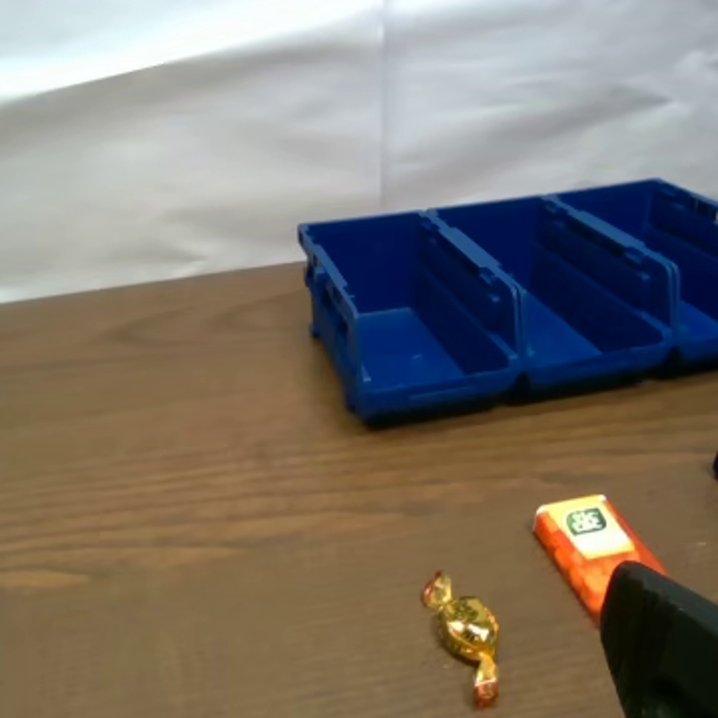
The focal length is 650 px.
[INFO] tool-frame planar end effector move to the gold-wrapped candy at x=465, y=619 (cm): 7.1 to the right, 14.4 down
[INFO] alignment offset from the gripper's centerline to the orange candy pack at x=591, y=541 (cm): 13.3 to the right, 13.1 down
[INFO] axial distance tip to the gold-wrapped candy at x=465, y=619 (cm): 12.8
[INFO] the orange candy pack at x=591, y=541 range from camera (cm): 29.4
